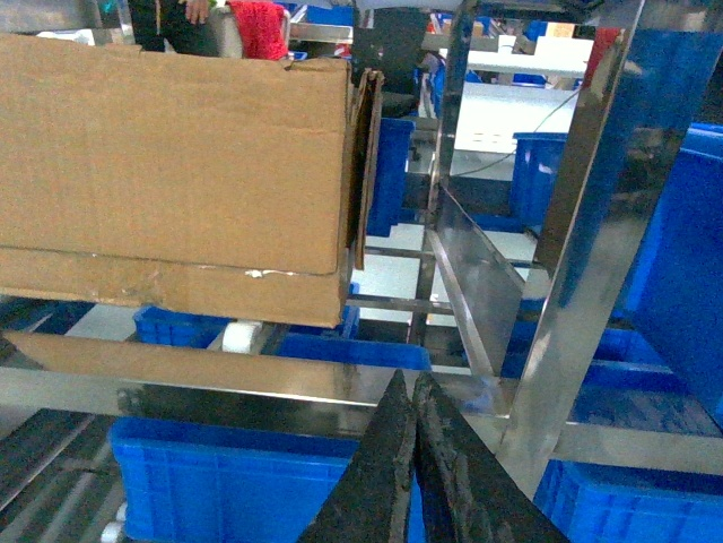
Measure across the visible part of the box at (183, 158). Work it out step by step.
Real size ≈ 18.9 cm
Endpoints: (172, 309), (191, 57)
Apparent size = √((191 − 172)² + (309 − 57)²) = 253 px
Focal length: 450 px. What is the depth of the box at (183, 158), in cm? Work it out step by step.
Depth = focal length × real size ÷ apparent size = 450 × 18.9 ÷ 253 = 33.6 cm
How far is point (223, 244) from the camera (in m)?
0.343
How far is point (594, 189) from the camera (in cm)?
22.3
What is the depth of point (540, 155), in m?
0.779
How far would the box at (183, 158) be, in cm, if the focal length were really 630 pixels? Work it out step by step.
Depth = focal length × real size ÷ apparent size = 630 × 18.9 ÷ 253 = 47.1 cm
